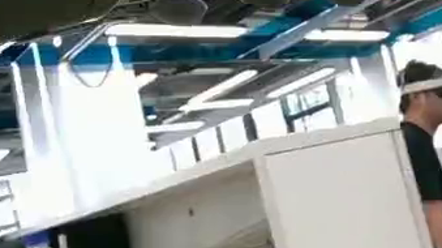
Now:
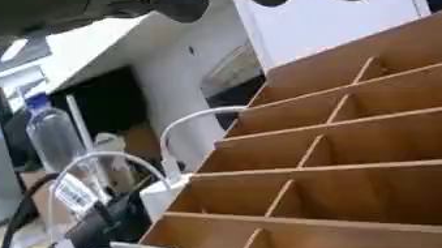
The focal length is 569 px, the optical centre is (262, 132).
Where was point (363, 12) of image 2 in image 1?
[369, 217]
